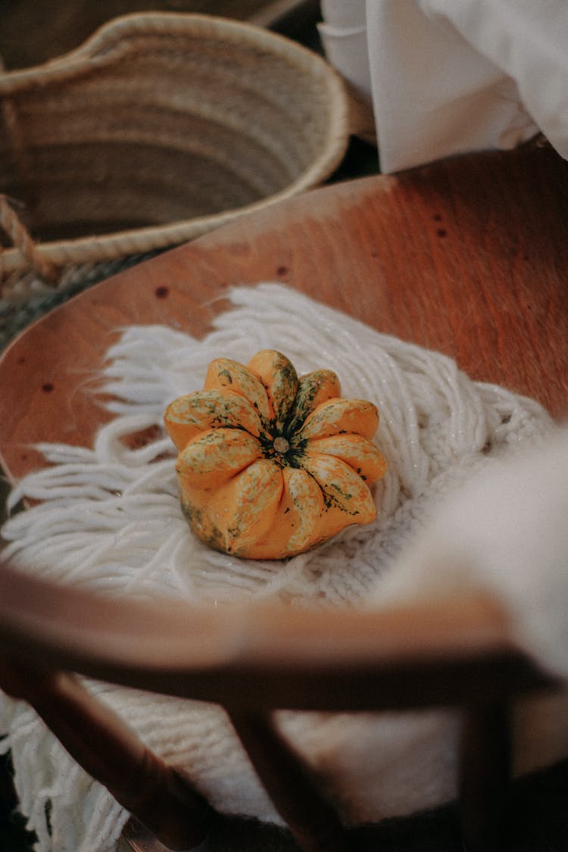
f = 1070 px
Any idea how wide the orange and green squash is?
Answer:
0.125 m
Looking at this photo, what's the depth of the orange and green squash?
Answer:
0.622 m
